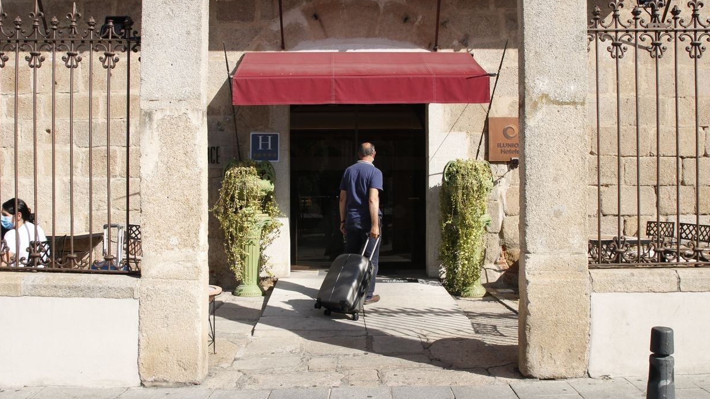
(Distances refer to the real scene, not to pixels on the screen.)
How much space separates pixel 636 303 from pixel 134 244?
5.12 meters

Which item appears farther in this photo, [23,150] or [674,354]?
[23,150]

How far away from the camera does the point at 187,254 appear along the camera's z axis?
4.47 m

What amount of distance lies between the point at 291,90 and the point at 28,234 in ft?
10.1

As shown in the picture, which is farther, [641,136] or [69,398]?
[641,136]

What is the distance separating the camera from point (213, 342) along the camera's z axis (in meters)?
5.25

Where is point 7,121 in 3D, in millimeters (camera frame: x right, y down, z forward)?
(-4496, -1005, 8019)

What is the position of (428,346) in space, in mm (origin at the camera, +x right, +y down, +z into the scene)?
(640, 1273, 5416)

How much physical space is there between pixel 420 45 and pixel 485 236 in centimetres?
266

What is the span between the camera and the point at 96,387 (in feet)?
14.8

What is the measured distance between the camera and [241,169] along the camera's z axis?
289 inches

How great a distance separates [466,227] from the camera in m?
7.36

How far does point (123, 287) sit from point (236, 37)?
4.70 meters

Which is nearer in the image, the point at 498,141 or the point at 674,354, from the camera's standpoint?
the point at 674,354

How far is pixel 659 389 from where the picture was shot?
2.94 m

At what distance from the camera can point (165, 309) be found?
4.46 m

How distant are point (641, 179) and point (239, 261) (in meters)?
5.17

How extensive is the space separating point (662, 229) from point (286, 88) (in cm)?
488

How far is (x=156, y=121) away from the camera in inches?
177

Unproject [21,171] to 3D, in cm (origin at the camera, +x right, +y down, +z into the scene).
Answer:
(-432, -36, 802)

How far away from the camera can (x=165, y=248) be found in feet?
14.7
